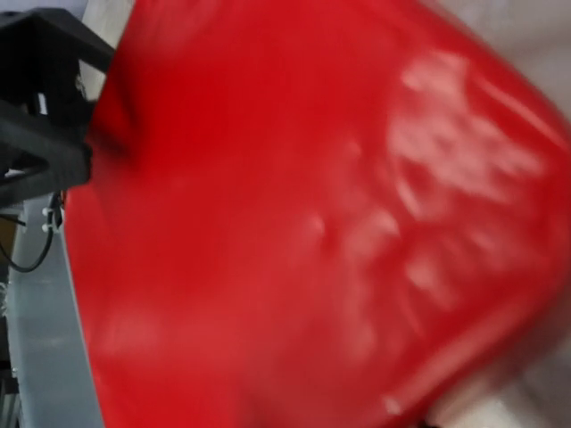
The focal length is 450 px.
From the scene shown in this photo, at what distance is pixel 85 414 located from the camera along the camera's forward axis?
0.387m

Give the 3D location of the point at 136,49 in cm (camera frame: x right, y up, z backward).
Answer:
(-6.4, 7.3, -18.9)

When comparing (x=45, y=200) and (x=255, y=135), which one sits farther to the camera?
(x=45, y=200)

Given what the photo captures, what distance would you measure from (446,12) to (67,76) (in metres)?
0.192

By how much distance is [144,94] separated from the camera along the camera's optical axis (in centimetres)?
18.5

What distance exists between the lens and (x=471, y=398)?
0.116 meters

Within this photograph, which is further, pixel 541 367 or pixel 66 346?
pixel 66 346

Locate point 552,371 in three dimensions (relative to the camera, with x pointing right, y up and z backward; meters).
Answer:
(0.069, -0.040, -0.101)

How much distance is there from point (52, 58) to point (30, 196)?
92mm

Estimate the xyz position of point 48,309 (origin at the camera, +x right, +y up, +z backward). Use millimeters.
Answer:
(-285, -117, -517)

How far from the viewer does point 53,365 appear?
48.9cm

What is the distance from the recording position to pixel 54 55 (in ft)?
0.720

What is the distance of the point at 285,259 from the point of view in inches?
5.39

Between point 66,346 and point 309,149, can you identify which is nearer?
point 309,149

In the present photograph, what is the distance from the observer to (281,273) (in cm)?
13.7

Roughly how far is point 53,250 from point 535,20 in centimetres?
52.4

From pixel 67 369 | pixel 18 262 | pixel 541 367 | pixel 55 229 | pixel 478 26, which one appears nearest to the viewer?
pixel 541 367

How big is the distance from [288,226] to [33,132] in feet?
0.334

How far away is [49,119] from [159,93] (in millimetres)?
105

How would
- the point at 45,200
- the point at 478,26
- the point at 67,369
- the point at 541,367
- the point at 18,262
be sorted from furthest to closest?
the point at 18,262 > the point at 45,200 > the point at 67,369 > the point at 478,26 > the point at 541,367

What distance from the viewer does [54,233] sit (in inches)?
19.68

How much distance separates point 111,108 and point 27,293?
1.856 feet

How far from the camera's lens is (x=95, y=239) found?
0.712 ft
